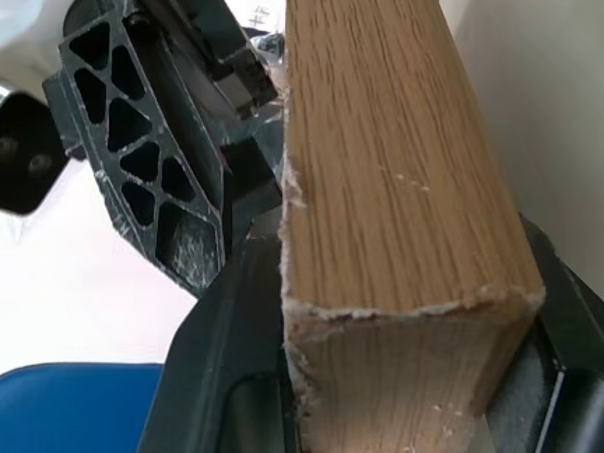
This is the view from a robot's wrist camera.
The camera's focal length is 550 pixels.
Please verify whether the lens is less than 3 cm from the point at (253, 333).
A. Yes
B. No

B

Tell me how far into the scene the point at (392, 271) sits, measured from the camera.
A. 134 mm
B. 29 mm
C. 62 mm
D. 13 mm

C

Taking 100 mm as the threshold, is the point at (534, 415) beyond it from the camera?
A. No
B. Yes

A

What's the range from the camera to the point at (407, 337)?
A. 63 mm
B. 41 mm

A

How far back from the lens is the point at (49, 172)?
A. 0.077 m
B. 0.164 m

B

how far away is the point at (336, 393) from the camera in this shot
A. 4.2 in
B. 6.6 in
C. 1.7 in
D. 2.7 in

D

